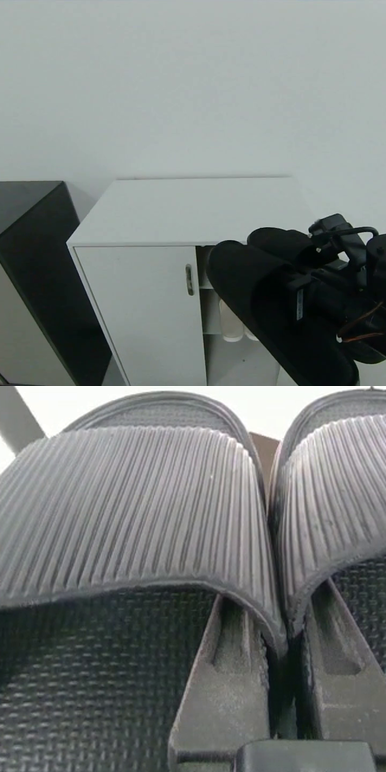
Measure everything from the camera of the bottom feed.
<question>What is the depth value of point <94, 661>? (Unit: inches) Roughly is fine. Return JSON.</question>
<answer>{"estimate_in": 4}</answer>
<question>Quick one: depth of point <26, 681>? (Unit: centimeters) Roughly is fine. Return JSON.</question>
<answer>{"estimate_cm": 10}</answer>
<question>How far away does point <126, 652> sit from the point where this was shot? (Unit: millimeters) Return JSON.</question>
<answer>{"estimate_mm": 110}</answer>
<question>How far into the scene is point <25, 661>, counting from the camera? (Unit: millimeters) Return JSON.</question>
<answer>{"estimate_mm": 106}</answer>
